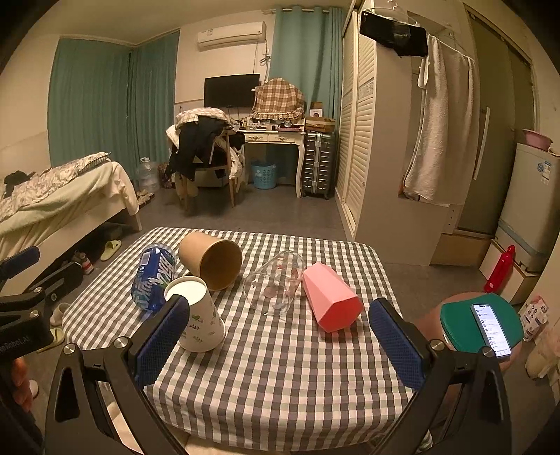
Query: What does the pink cup located at (331, 298) measure across?
A. 6 cm
B. 9 cm
Result: A
Query: Tell me which of the blue plastic bottle and the checked table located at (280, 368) is more distant from the lens.
A. the blue plastic bottle
B. the checked table
Result: A
Query: Work out whether the white paper cup located at (198, 320) or the pink cup located at (331, 298) is the more distant one.
A. the white paper cup
B. the pink cup
Result: B
